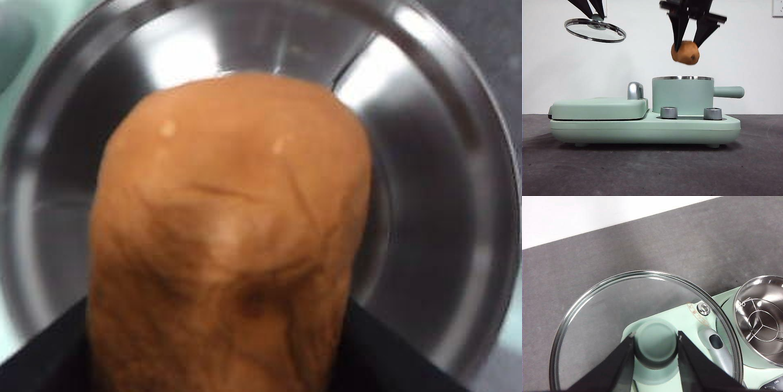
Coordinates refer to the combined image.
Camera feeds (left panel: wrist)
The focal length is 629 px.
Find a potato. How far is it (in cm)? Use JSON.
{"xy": [230, 278], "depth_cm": 9.0}
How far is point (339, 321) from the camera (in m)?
0.100
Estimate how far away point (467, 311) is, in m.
0.177
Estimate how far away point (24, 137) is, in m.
0.182
